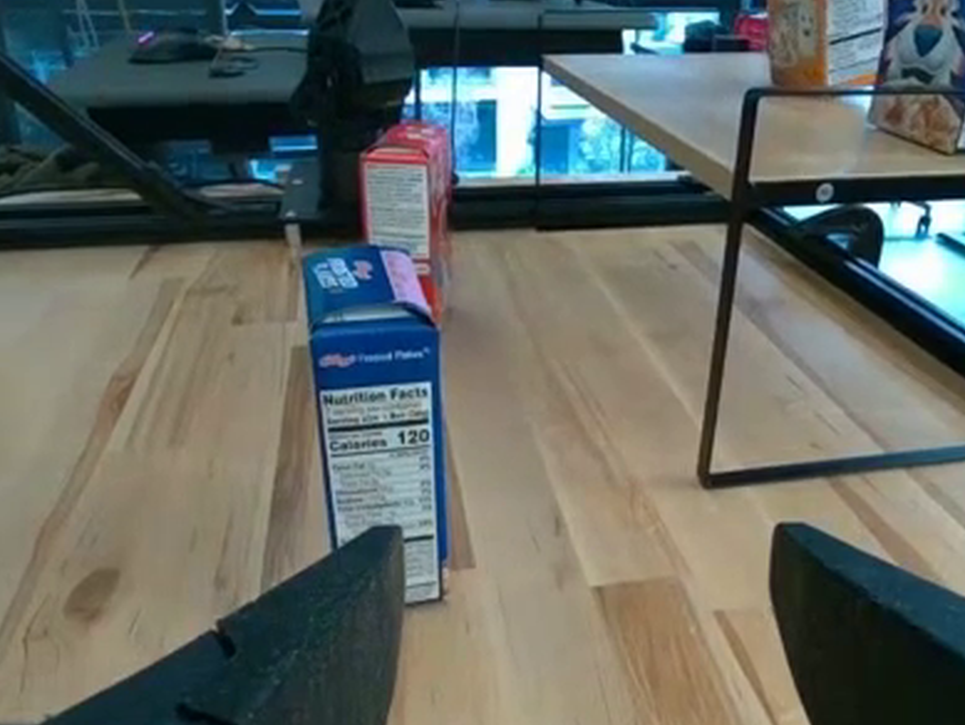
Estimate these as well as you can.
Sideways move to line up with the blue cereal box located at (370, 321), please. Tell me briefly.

It's 5.9 centimeters to the left.

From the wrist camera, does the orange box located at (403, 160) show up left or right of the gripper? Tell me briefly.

My answer: left.

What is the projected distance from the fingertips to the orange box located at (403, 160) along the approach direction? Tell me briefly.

38.2 centimeters from the fingertips.

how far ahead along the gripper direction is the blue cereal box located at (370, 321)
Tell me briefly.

Something like 15.4 centimeters.

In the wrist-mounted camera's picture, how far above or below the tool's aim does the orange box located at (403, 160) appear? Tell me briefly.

It's 3.1 centimeters up.

